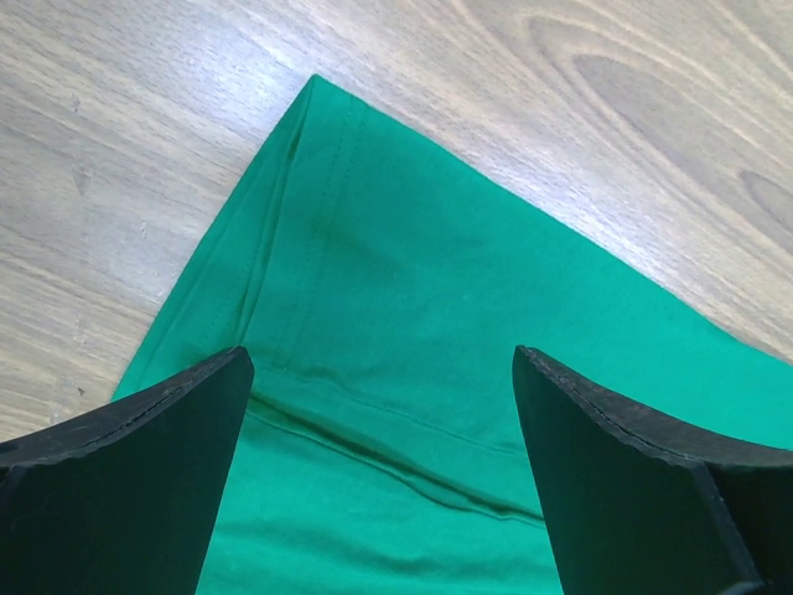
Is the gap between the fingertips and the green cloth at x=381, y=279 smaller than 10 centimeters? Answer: Yes
